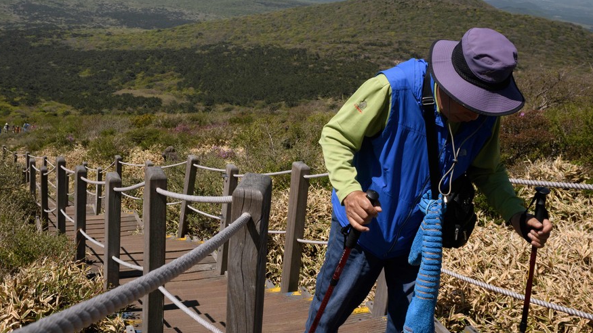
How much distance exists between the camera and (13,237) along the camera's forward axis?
556 cm

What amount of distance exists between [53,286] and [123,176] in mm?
9028

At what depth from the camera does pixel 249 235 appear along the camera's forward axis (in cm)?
180

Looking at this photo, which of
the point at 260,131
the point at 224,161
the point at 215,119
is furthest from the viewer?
the point at 215,119

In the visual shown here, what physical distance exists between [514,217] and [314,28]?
6358cm

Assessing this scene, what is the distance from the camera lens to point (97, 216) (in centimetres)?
869

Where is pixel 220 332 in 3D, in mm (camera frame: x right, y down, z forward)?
(-299, 650, 2253)

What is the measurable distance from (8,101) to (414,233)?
59.0 meters

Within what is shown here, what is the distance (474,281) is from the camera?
3429 mm

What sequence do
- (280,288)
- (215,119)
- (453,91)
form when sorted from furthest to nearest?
1. (215,119)
2. (280,288)
3. (453,91)

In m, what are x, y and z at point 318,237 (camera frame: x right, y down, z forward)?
(0.24, 0.79, 6.56)

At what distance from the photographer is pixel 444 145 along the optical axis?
2544mm

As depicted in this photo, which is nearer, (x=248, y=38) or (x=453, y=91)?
(x=453, y=91)

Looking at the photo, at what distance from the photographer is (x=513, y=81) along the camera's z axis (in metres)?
2.55

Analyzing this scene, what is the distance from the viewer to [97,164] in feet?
48.4

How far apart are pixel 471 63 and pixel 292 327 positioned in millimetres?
2134

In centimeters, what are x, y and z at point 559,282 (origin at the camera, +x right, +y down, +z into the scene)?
(202, 90, 471)

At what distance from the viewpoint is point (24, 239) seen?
5.30 m

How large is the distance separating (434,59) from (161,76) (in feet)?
197

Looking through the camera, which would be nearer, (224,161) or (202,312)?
(202,312)

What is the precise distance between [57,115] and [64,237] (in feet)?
137

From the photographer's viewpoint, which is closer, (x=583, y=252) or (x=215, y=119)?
(x=583, y=252)

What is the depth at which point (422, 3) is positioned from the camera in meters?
58.7
